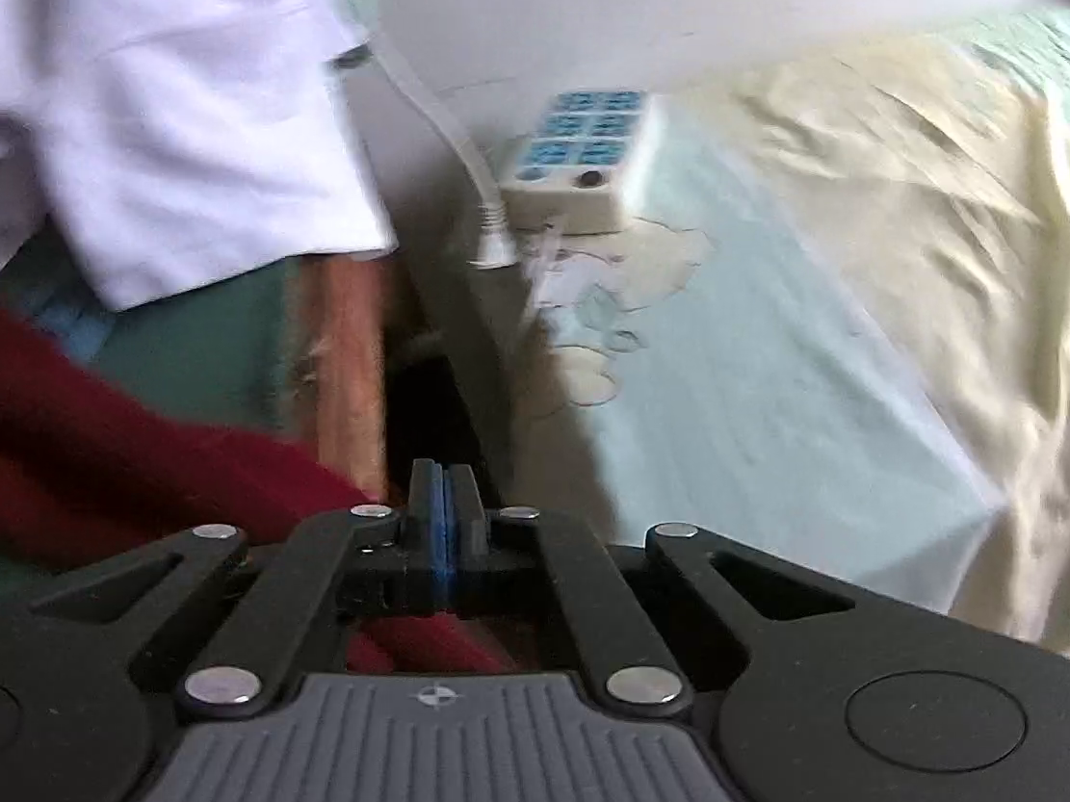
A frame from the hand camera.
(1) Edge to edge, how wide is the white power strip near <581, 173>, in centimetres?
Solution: I'd say 10.8 centimetres.
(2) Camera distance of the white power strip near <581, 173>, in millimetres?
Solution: The white power strip near <581, 173> sits about 505 millimetres away.
